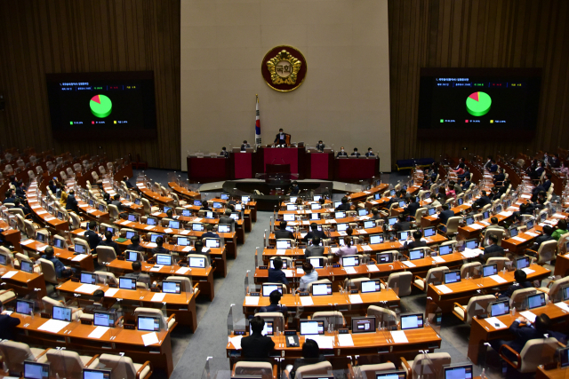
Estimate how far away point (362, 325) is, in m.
6.172
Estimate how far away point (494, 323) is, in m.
6.355
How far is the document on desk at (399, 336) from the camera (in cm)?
600.4
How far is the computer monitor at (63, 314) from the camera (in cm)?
659.4
